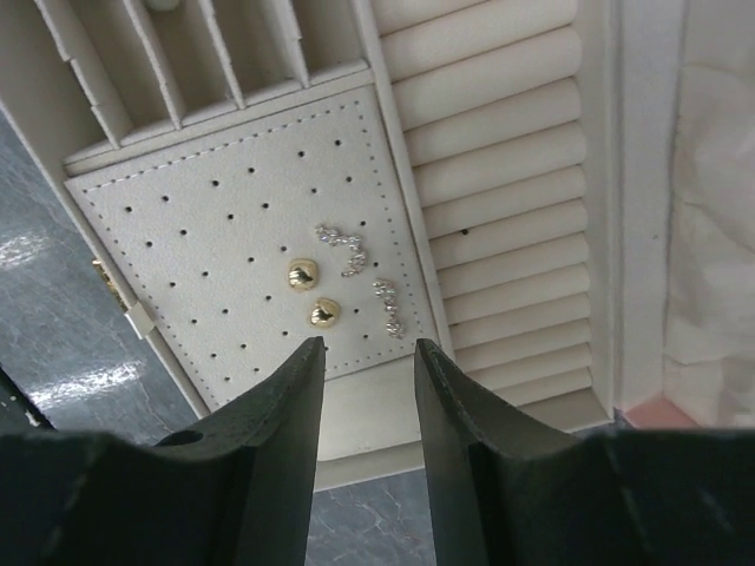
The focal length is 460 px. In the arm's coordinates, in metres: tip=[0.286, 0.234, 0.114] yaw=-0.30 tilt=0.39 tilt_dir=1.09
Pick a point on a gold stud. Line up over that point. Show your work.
Gold stud: pixel (326, 311)
Where the gripper would land: (364, 306)
Error right in the picture ≈ -0.014 m
Error up in the picture ≈ -0.001 m
Picture right, in the arm's axes = (cos(yaw), sin(yaw)) = (cos(-0.30), sin(-0.30)) = (0.955, -0.296)
Picture up, in the arm's axes = (-sin(yaw), cos(yaw)) = (0.296, 0.955)
Move = error right × picture right + error up × picture up = -0.014 × (0.955, -0.296) + (-0.001) × (0.296, 0.955) = (-0.014, 0.003) m
Goal = tip + move = (0.286, 0.234) + (-0.014, 0.003) = (0.272, 0.237) m
Length of the move = √((-0.014)² + 0.003²) = 0.014 m
Lined up to begin with (within 0.02 m)? 0.014 < 0.02, so yes
